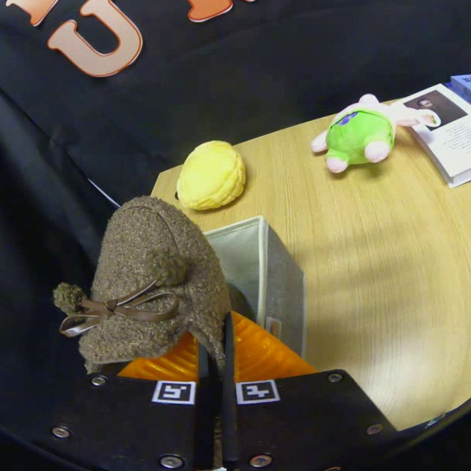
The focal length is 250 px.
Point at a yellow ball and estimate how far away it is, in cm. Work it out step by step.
Location: (212, 175)
Edge pixels: (178, 179), (245, 170)
Span in the image = √((245 − 178)² + (179 − 170)²) = 68 px
True span ≈ 13.9 cm
Depth = focal length × true span ÷ span in the image = 250 × 13.9 ÷ 68 = 51.1 cm
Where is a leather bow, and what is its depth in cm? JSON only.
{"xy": [122, 305], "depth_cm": 11.4}
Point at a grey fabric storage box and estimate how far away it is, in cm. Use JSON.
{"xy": [263, 272], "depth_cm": 21.3}
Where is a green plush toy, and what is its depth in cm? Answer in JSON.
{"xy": [356, 138], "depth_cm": 35.2}
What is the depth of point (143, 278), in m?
0.125
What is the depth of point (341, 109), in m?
0.596
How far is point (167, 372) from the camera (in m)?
0.079
